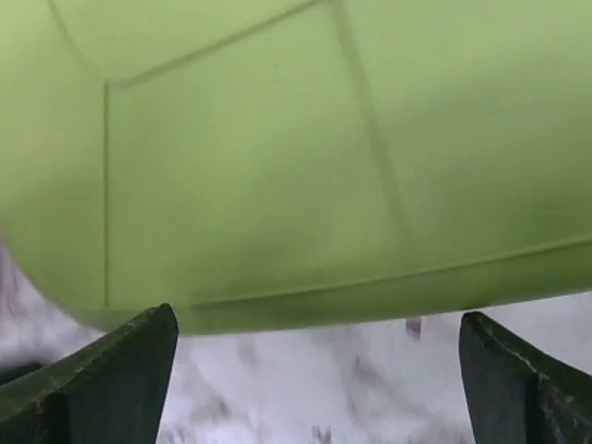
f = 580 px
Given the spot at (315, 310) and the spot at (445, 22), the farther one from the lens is the spot at (315, 310).
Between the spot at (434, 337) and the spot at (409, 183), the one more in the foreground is the spot at (409, 183).
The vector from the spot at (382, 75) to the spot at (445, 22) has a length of 1.6 cm.
